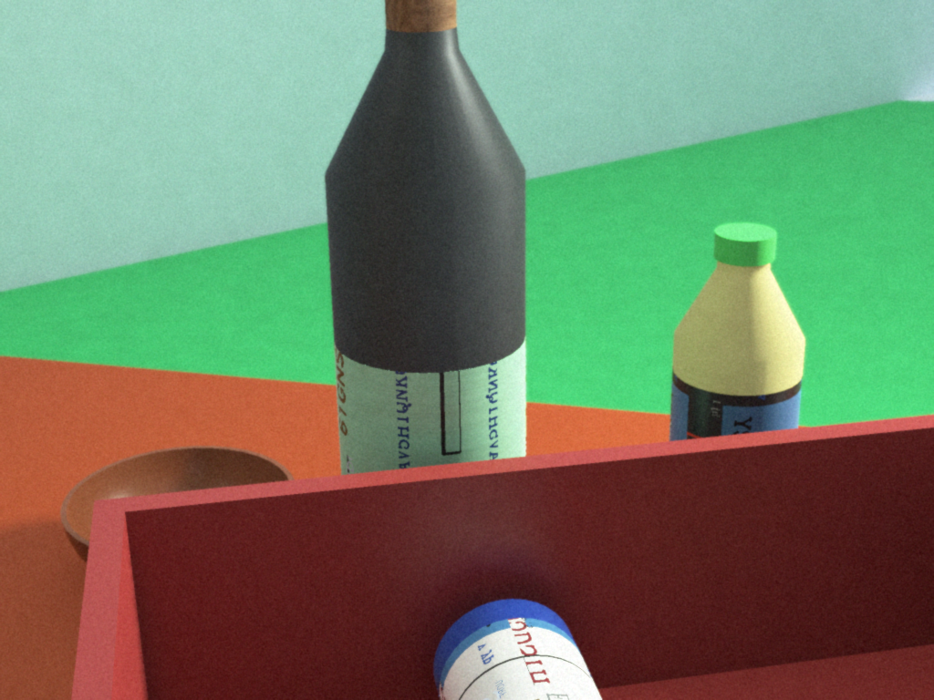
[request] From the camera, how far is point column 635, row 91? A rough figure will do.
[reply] 4.0 m.
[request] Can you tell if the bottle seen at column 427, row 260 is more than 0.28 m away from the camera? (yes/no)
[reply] Yes.
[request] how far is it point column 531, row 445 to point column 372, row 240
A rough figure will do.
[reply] 0.3 m.
